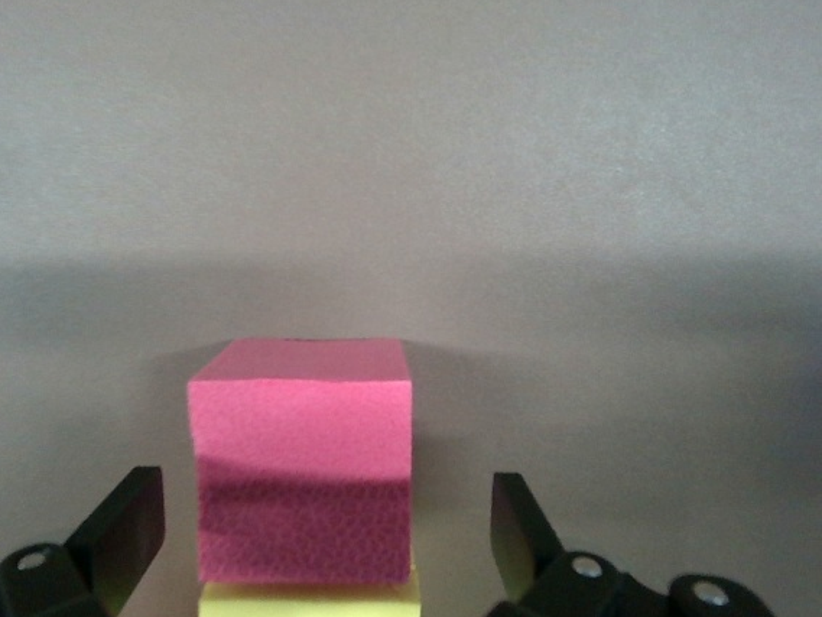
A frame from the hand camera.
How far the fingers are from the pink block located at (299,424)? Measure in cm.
3.3
